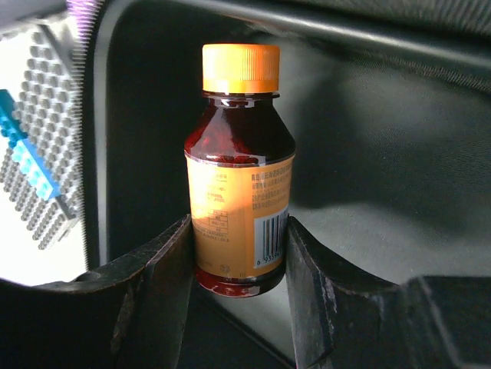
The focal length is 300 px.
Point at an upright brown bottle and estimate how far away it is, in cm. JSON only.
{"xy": [239, 177], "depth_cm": 10.7}
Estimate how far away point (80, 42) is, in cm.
10.7
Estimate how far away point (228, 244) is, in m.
0.118
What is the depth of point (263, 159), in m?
0.107
